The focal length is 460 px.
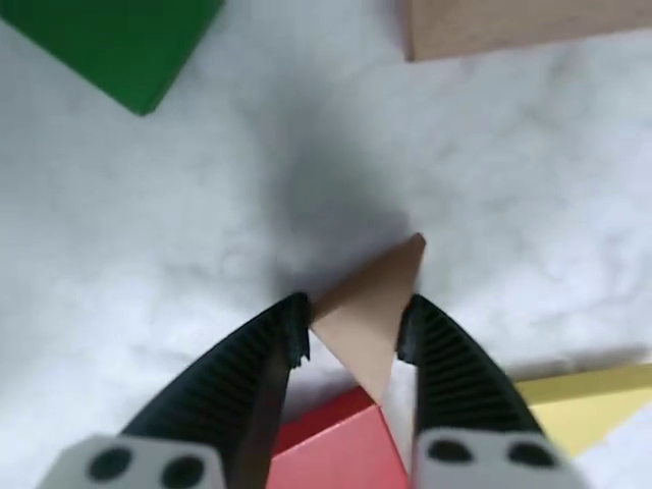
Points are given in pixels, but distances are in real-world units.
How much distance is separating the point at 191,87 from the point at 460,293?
80 mm

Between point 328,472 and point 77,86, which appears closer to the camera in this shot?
point 77,86

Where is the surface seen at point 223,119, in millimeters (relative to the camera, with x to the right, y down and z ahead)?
(-24, -26, 96)

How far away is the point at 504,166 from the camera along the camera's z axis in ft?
0.342

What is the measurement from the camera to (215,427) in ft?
0.275

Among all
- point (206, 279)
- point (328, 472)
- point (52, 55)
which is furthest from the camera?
point (328, 472)

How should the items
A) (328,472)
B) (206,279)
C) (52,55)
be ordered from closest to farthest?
1. (52,55)
2. (206,279)
3. (328,472)

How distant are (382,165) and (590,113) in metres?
0.046

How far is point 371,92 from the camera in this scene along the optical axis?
0.315 feet

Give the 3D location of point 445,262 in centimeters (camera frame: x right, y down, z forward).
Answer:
(2.7, 0.4, 11.4)

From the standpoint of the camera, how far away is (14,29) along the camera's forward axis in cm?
8.7

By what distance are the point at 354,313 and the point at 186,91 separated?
6.4 cm

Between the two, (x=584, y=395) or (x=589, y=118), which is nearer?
(x=589, y=118)

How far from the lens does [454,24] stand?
3.51 inches

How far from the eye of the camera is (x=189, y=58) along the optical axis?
0.303 ft

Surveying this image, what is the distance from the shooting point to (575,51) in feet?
0.316

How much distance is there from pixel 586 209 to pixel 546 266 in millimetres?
17

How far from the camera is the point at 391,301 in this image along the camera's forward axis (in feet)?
0.374

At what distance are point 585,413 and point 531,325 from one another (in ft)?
0.100

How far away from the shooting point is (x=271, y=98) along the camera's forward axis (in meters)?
0.095

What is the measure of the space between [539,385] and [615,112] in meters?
0.074

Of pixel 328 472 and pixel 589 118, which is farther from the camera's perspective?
pixel 328 472

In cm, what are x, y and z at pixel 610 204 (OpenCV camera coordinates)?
(6.5, -1.0, 11.0)
